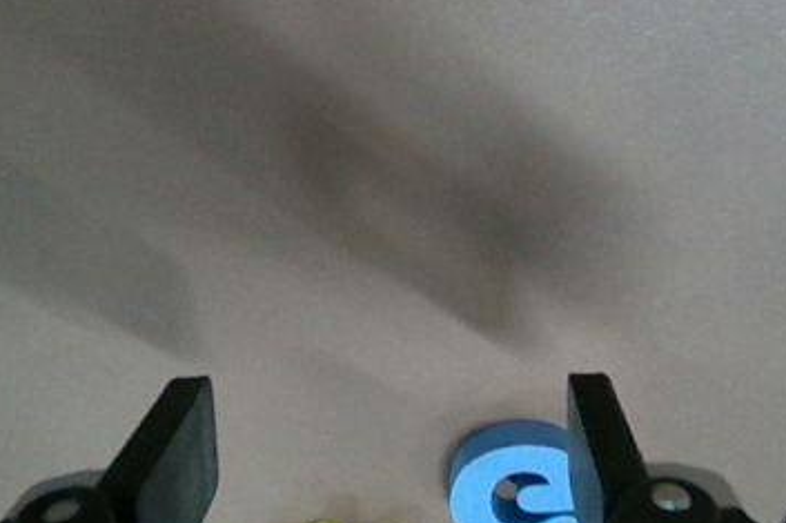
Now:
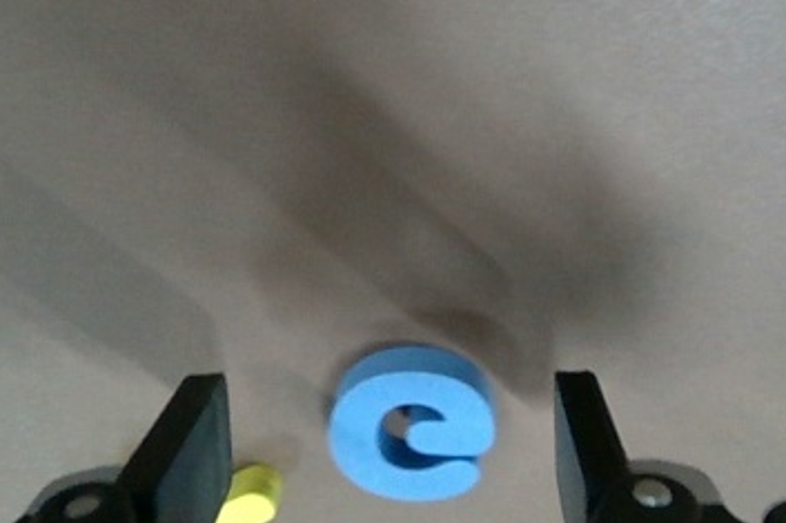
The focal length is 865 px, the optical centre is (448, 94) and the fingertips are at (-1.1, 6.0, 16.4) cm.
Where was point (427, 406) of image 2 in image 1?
[532, 473]
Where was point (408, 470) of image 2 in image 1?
out of view
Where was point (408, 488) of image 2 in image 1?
out of view
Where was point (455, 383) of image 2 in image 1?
[553, 451]
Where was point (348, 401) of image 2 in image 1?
[465, 475]
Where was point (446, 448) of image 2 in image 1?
[551, 506]
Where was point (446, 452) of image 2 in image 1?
[551, 510]
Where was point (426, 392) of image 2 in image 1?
[531, 462]
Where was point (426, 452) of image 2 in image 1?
[534, 511]
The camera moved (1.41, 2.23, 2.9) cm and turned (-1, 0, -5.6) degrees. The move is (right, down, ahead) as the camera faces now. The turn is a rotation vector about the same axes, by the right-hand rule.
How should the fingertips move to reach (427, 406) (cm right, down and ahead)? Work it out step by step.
Match in image 1: (532, 473)
Lens distortion: small
Without the rotation = (532, 473) rotated by (1, 0, 5.6) degrees = (495, 461)
Disparity in x = 495 − 427 = 68 px
Pixels from centre = 495 − 448 = 47 px
Depth = (focal length × move right − pixels from centre × move ahead) / disparity = (865 × 1.41 − 47 × 2.9) / 68 = (1219.65 − 136.3) / 68 = 1083.35 / 68 = 15.9 cm
Right of the camera = (x − centre x) × depth / focal length = (427 − 448) × 15.9 / 865 = -0.4 cm
Down from the camera = (y − centre y) × depth / focal length = (406 − 94) × 15.9 / 865 = 5.7 cm
From the fingertips = (right, down, depth) − fingertips = (-0.4, 5.7, 15.9) − (-1.1, 6.0, 16.4) = (0.7, -0.3, -0.5) cm
Between the fingers? yes
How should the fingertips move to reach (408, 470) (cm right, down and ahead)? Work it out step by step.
Match in image 1: out of view, so can't triangulate
Estimated depth ≈ 15.9 cm
Right of the camera = (x − centre x) × depth / focal length = (408 − 448) × 15.9 / 865 = -0.7 cm
Down from the camera = (y − centre y) × depth / focal length = (470 − 94) × 15.9 / 865 = 6.9 cm
From the fingertips = (right, down, depth) − fingertips = (-0.7, 6.9, 15.9) − (-1.1, 6.0, 16.4) = (0.4, 0.9, -0.5) cm
Between the fingers? yes
